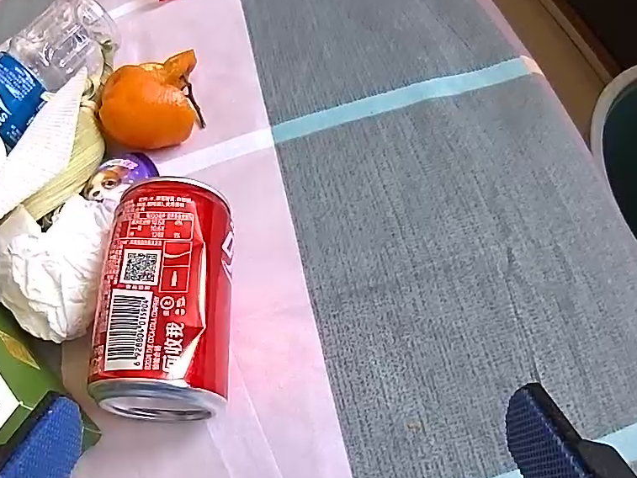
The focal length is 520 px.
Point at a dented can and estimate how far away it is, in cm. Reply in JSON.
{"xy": [161, 295], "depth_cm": 19.3}
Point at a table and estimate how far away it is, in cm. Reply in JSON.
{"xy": [428, 210], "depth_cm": 23.8}
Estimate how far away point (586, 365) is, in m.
0.185
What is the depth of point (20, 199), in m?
0.199
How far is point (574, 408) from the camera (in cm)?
17.9
